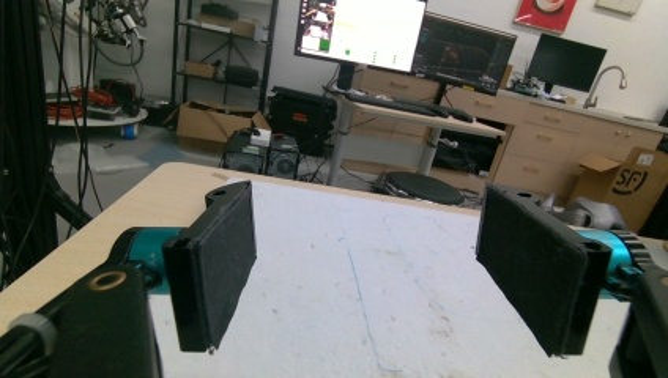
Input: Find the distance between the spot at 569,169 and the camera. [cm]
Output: Maybe 276.3 centimetres.
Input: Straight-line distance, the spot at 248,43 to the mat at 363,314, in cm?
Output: About 297.2 centimetres apart.
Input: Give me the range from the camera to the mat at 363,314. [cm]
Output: Roughly 22.5 centimetres.
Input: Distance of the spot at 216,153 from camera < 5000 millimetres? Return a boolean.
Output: true
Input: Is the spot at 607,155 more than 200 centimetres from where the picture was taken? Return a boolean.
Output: true
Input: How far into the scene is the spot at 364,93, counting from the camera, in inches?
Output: The depth is 69.0 inches.
